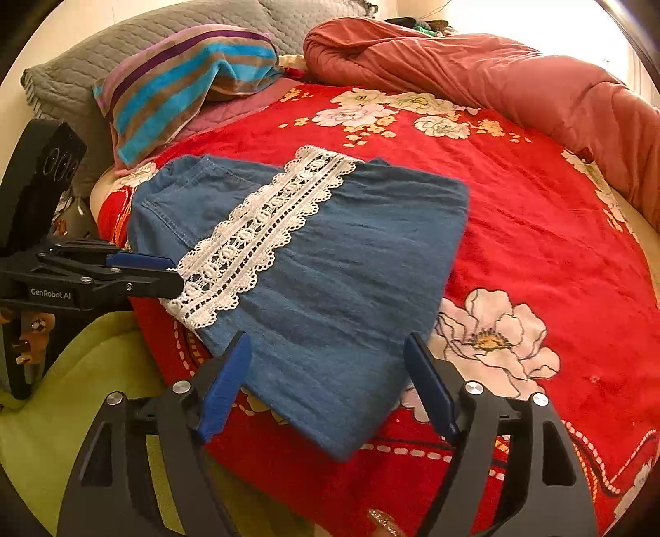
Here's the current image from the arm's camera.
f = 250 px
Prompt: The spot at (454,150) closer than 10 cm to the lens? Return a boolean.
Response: False

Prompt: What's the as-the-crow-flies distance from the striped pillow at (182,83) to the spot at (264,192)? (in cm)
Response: 56.7 cm

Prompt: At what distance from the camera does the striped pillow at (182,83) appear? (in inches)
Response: 17.1 in

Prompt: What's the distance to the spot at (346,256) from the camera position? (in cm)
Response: 16.3 cm

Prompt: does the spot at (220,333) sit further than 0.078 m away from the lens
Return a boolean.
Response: True

